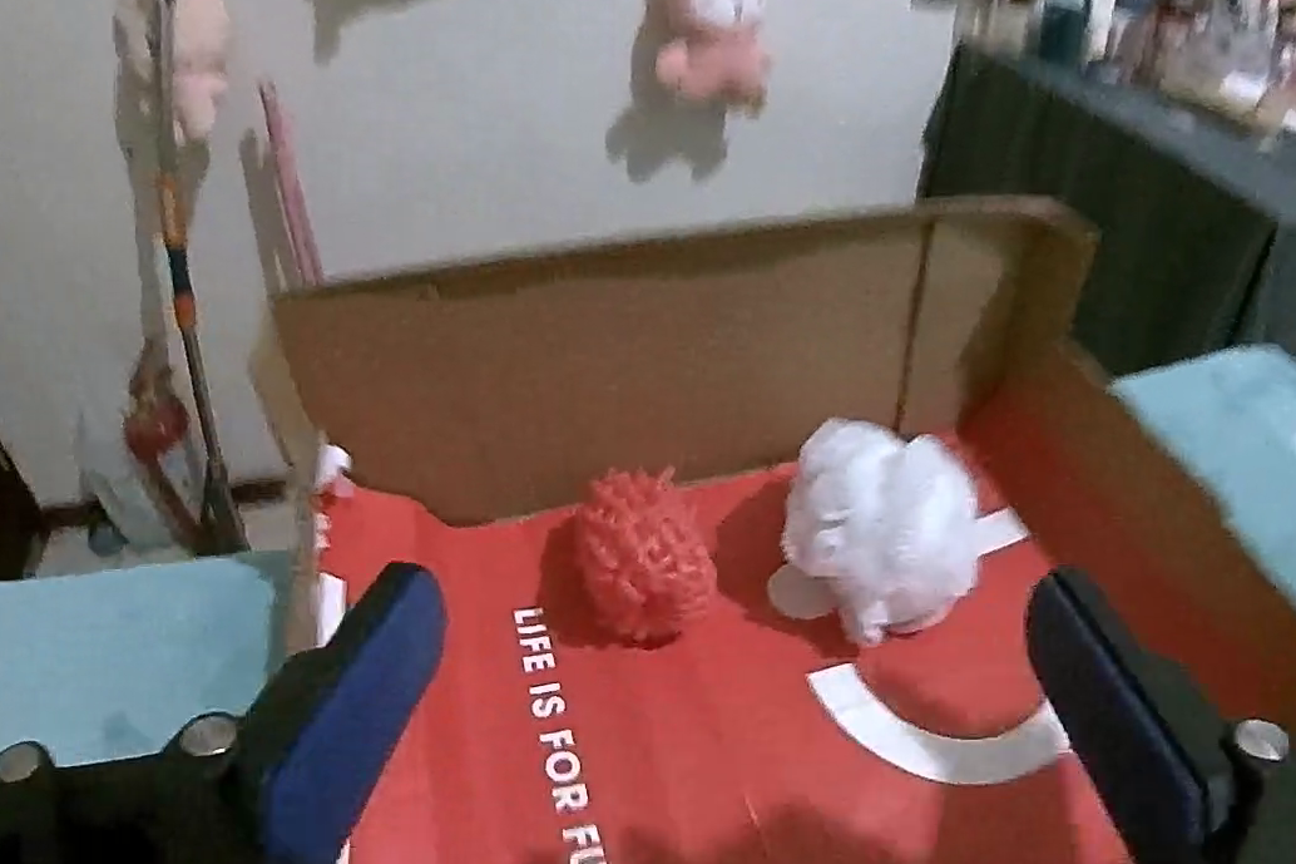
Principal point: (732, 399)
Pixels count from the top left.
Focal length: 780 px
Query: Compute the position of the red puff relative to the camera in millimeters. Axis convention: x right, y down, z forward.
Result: -31, 70, 267
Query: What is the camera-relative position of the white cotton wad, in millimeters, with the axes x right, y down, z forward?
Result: 56, 57, 283
